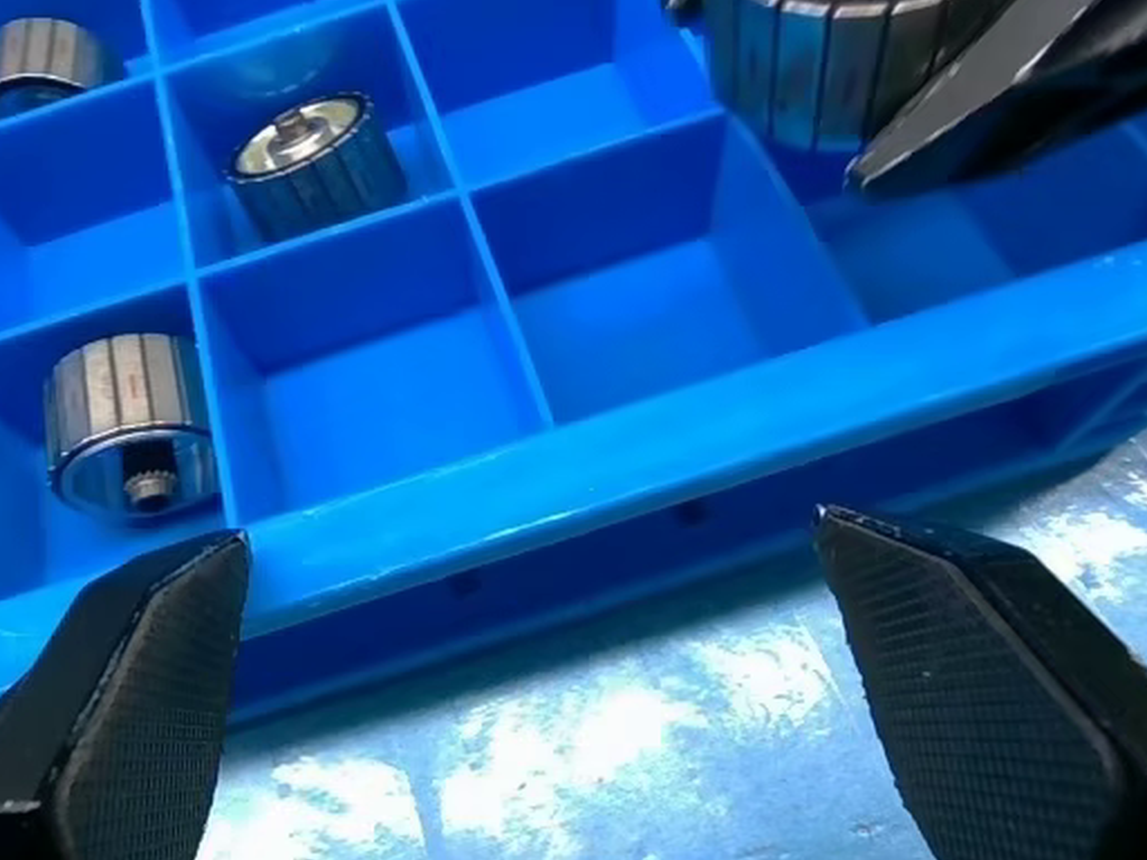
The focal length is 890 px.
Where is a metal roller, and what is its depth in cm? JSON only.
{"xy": [124, 404], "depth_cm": 14.5}
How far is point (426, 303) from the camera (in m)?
0.177
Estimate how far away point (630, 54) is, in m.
0.190
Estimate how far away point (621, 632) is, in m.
0.153
